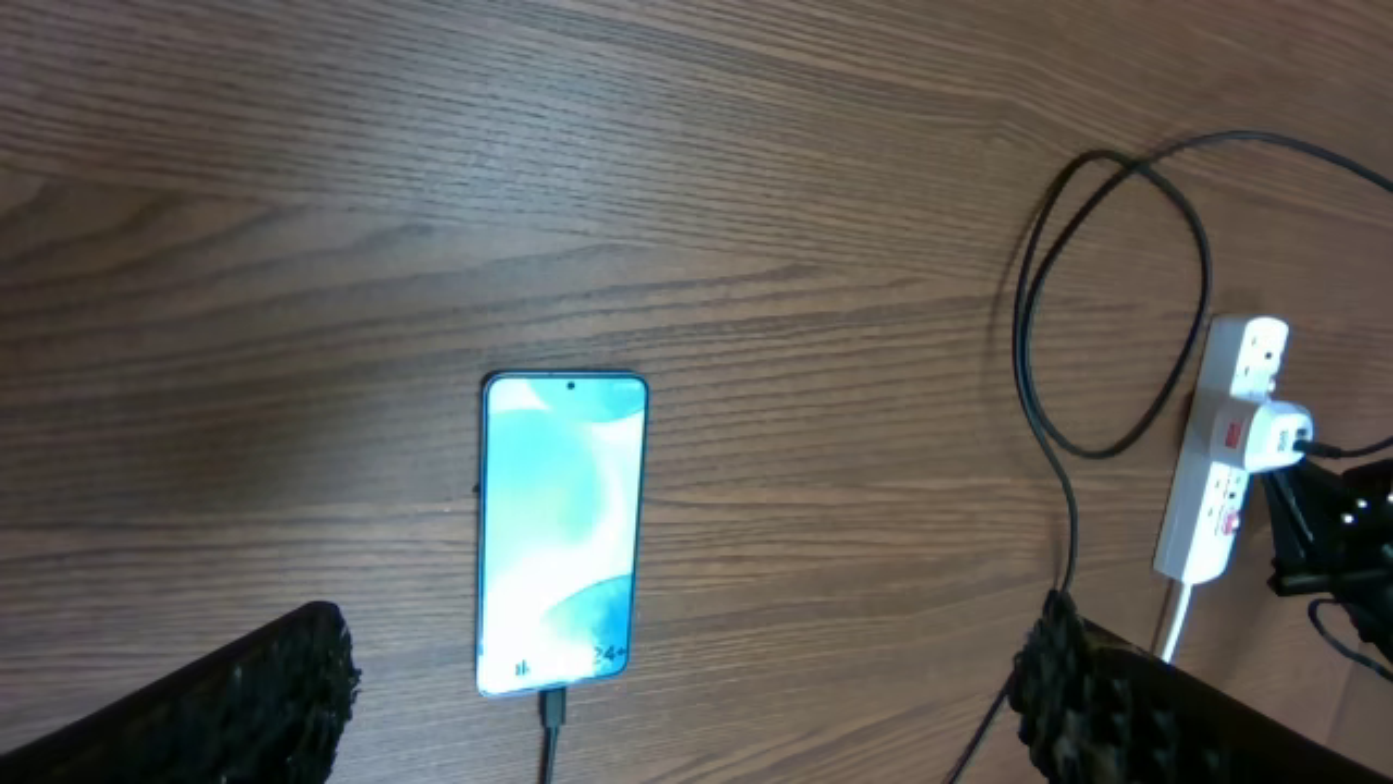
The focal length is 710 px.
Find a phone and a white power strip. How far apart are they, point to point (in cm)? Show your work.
Phone: at (562, 425), depth ≈ 31.9 cm
White power strip: at (1246, 345), depth ≈ 49.7 cm
Difference in the image plane ≈ 45.3 cm
Depth difference = 49.7 - 31.9 = 17.8 cm
Total distance = √(difference in the image plane² + depth difference²) = √(45.3² + 17.8²) = 48.7 cm
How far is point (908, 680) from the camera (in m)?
0.470
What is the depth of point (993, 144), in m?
0.395
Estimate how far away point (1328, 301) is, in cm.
57.6
